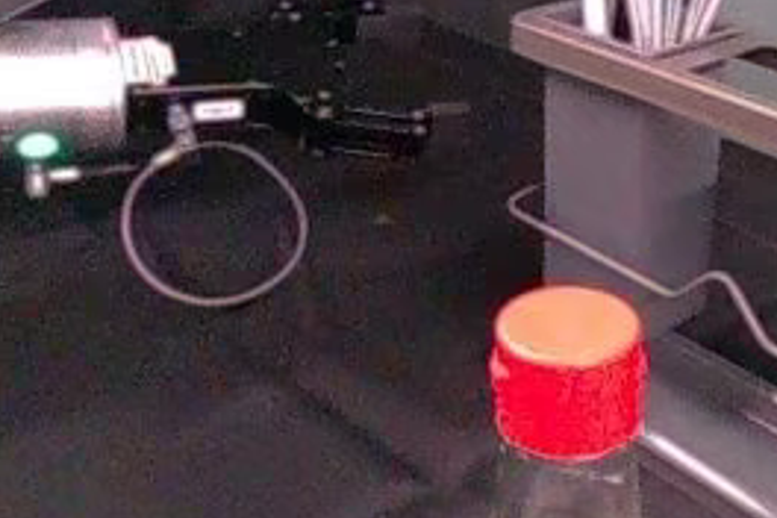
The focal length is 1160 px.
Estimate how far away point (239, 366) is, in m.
0.519
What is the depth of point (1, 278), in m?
0.576
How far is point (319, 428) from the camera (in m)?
0.481
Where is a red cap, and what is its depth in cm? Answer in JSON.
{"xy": [566, 357], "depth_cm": 21.9}
